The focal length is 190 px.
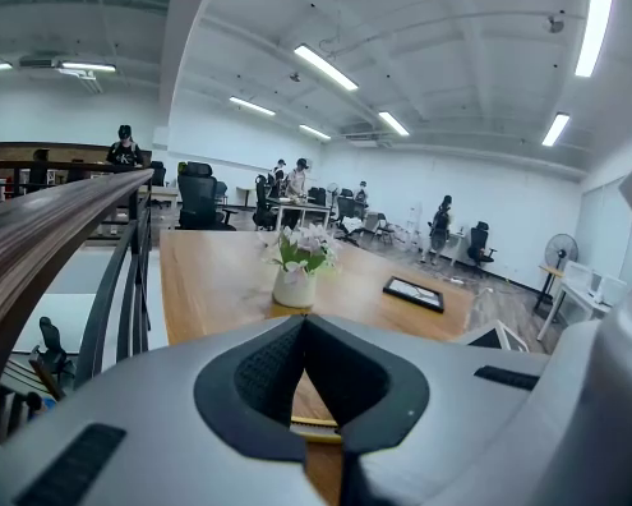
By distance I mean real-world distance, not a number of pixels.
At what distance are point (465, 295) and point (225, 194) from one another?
19.206ft

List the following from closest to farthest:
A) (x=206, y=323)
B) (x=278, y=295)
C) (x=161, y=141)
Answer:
(x=206, y=323) < (x=278, y=295) < (x=161, y=141)

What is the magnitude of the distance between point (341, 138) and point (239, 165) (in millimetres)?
3568

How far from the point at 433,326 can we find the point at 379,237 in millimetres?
5330

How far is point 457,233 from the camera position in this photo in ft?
14.735

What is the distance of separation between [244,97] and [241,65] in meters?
1.255

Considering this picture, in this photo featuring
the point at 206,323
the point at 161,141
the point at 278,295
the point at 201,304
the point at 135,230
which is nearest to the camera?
the point at 206,323

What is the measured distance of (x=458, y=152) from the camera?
4240 millimetres

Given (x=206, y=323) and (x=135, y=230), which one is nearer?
(x=206, y=323)

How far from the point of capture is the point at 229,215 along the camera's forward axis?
7.160ft

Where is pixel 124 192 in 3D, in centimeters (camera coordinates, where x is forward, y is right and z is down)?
(35.1, -50.4, -14.3)

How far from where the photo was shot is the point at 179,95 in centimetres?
329.0

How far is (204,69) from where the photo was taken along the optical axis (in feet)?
8.930

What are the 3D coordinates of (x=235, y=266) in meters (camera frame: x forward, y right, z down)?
(0.570, -0.248, 0.046)

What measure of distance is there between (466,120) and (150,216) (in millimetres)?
6682

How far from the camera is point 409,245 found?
5.357 metres

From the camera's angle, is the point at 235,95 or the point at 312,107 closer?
the point at 235,95

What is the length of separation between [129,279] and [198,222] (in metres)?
1.526

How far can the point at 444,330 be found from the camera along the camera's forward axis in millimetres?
467

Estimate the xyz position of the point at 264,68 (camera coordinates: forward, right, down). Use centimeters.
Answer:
(287.8, -103.3, -389.7)

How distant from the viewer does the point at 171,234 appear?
67.5cm

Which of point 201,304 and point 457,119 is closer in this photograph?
point 201,304

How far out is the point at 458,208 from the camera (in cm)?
451.8
